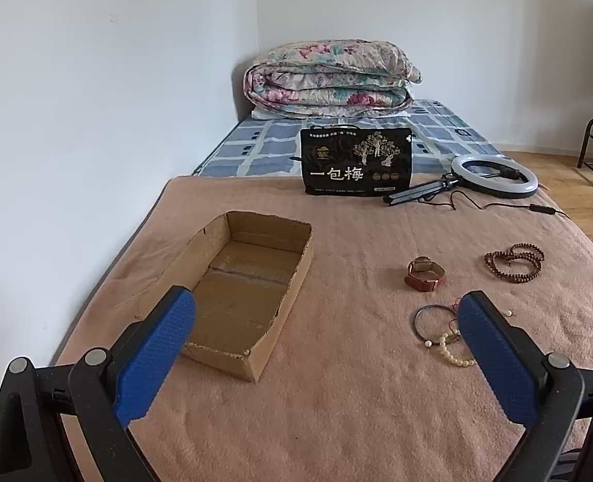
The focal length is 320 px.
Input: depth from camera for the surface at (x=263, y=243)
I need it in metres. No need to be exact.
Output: 0.55
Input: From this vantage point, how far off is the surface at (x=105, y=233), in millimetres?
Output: 524
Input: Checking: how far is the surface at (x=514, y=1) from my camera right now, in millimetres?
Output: 1128
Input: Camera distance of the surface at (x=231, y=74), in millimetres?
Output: 1156
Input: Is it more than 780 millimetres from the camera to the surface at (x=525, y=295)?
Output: No
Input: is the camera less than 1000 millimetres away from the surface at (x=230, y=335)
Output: Yes
